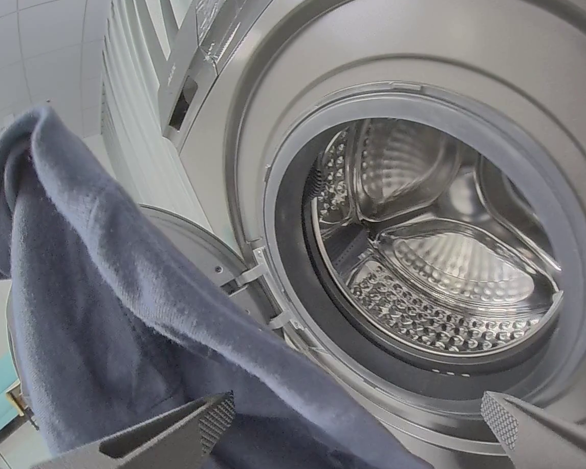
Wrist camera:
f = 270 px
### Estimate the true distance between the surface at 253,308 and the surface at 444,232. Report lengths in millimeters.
367 millimeters

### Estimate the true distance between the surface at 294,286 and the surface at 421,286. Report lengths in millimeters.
285 millimeters

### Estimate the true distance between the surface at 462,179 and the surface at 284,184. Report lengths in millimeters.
308 millimeters

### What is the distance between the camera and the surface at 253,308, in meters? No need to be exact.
0.35 meters

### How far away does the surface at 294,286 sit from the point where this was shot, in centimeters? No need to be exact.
34 centimeters

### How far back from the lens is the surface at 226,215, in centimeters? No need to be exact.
38 centimeters

